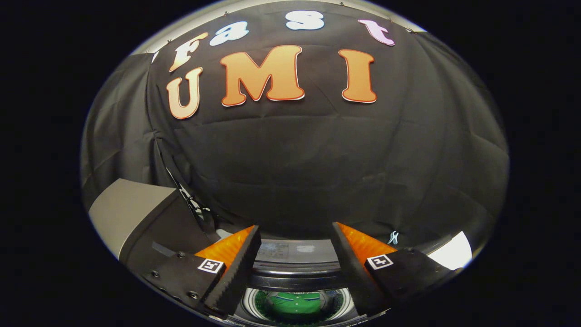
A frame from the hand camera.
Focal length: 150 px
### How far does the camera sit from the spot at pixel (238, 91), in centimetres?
54.9 cm

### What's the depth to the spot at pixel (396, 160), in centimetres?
63.1 cm

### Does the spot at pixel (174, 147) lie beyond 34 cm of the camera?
yes

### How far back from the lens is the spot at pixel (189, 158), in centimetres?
78.0 cm

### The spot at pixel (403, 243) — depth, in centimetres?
79.7 cm

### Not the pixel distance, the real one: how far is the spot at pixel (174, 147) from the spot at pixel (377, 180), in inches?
51.6 in

